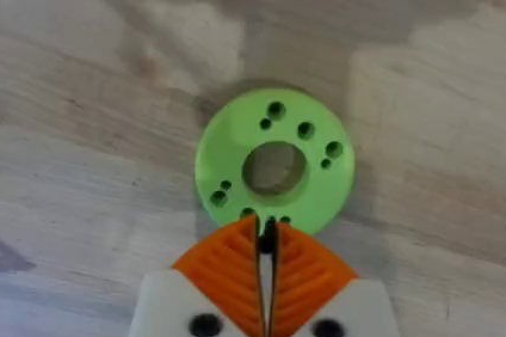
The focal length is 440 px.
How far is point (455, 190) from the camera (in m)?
0.272
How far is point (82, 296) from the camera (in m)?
0.283
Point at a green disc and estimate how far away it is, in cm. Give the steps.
Position in the image: (270, 115)
Edges: (197, 150), (353, 167)
Apparent span = √((353 - 197)² + (167 - 150)²) = 157 px
Physical span ≈ 8.5 cm
Depth = focal length · physical span / apparent span = 440 · 8.5 / 157 = 23.8 cm
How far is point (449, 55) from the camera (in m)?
0.240
